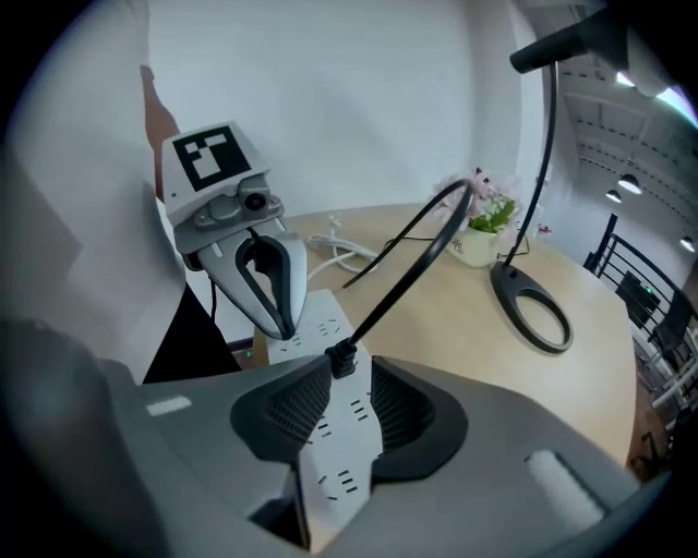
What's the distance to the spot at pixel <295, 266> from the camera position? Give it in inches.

Depth: 5.8 inches.

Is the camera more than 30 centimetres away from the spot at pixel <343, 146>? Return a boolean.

true

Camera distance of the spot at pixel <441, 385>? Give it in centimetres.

About 6.3 centimetres from the camera.

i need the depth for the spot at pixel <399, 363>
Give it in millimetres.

The camera is 93 millimetres from the spot at pixel <399, 363>.

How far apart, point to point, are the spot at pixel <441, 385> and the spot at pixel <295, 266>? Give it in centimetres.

Approximately 13.9 centimetres.

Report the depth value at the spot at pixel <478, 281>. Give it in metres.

I'd say 0.266 metres.

